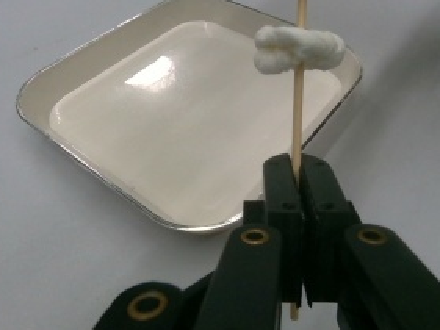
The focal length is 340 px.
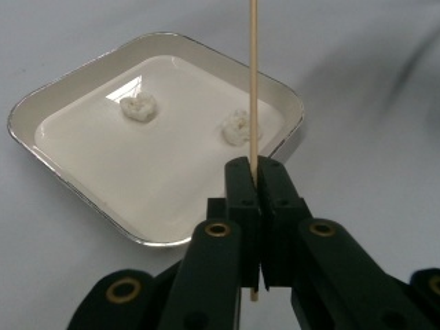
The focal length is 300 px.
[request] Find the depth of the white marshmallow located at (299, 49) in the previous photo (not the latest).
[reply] Approx. 10.2 centimetres
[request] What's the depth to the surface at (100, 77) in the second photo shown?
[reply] Approx. 22.6 centimetres
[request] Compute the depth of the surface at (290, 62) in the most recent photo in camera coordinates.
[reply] Approx. 27.0 centimetres
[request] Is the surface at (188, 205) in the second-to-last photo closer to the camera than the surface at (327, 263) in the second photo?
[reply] No
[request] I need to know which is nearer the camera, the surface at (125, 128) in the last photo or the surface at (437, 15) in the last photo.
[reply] The surface at (125, 128) in the last photo
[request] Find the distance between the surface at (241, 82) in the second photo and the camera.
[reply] Approx. 23.4 centimetres
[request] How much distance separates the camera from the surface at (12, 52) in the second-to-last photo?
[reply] Approx. 25.0 centimetres
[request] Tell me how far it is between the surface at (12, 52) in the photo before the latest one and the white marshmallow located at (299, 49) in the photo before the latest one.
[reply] Approx. 22.7 centimetres
